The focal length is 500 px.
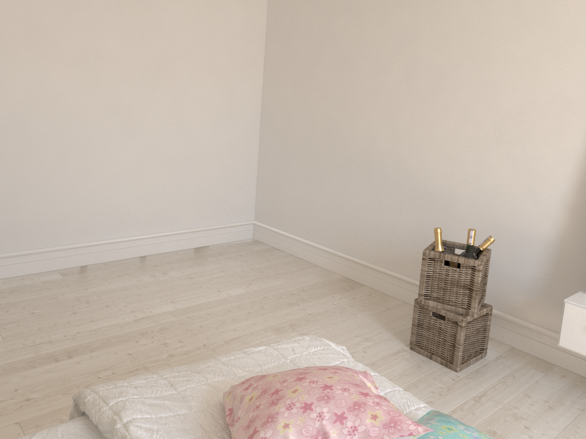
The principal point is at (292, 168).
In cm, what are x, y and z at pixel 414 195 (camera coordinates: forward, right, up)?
(311, 74, -16)

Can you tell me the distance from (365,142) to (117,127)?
1.69 metres

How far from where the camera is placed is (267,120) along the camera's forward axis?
13.6 feet

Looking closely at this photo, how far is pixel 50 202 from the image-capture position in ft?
10.6

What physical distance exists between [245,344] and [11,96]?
1994 millimetres

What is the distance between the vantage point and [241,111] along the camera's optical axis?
161 inches

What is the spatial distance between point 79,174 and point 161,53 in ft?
3.30

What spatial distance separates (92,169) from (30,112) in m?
0.53

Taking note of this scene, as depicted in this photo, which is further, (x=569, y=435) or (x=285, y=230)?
(x=285, y=230)

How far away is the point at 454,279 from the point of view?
7.82 feet

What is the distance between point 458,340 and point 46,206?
8.38 feet

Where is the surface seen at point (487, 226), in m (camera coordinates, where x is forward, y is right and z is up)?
(2.76, 1.06, -0.31)

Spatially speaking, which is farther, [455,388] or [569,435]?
[455,388]

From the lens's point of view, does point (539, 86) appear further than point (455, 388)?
Yes

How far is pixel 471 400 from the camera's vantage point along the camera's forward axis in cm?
214

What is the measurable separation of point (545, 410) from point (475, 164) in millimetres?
1241

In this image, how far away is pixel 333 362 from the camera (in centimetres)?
138

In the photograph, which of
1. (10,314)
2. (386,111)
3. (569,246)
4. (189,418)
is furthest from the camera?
(386,111)

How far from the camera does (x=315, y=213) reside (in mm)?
3770

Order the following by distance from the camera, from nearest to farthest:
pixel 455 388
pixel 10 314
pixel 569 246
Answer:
pixel 455 388, pixel 569 246, pixel 10 314

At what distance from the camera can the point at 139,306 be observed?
2832mm

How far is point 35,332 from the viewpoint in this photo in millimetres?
2453

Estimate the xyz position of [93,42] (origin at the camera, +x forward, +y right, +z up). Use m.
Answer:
(3.25, -1.28, 0.81)
